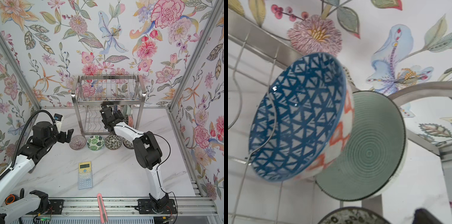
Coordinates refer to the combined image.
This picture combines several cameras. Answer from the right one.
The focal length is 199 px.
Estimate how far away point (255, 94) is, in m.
0.25
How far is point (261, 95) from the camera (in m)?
0.26
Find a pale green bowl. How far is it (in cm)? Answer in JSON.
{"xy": [371, 150], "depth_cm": 20.3}
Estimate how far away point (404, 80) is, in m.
0.39
